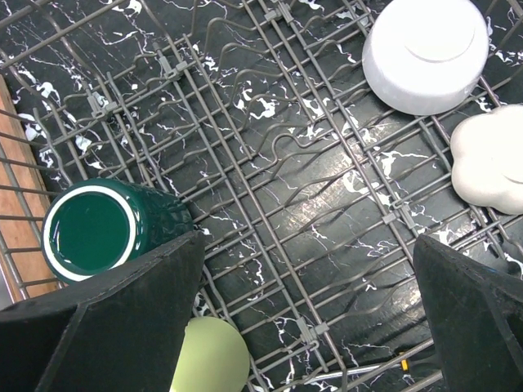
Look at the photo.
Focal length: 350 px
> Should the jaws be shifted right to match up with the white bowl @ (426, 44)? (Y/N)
Y
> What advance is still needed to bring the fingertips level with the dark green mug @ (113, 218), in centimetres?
Estimated 6.9 centimetres.
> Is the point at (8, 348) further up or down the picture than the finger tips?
The point at (8, 348) is further down in the picture.
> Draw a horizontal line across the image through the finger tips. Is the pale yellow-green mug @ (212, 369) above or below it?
The pale yellow-green mug @ (212, 369) appears below the finger tips in the image.
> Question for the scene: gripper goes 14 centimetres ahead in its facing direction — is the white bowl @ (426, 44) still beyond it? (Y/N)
Y
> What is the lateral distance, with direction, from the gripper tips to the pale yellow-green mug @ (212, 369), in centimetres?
Close to 7.3 centimetres to the left.
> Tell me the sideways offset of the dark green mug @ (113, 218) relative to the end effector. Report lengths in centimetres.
It comes to 14.1 centimetres to the left.
